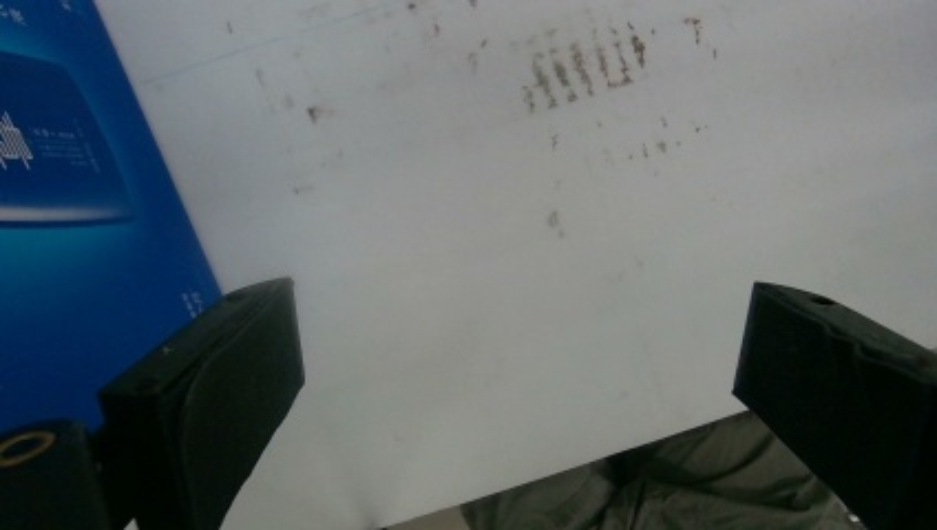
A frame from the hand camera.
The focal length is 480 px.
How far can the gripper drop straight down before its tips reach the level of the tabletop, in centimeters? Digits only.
16.6
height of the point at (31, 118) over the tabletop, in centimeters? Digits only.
8.1
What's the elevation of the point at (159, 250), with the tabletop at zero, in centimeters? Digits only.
3.9
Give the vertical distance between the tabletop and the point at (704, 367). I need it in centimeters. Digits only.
0.0
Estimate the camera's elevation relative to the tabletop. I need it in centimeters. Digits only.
27.4
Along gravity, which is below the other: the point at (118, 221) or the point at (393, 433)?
point at (393, 433)
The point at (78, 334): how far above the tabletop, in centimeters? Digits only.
10.4
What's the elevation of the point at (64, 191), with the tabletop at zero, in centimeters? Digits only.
8.1
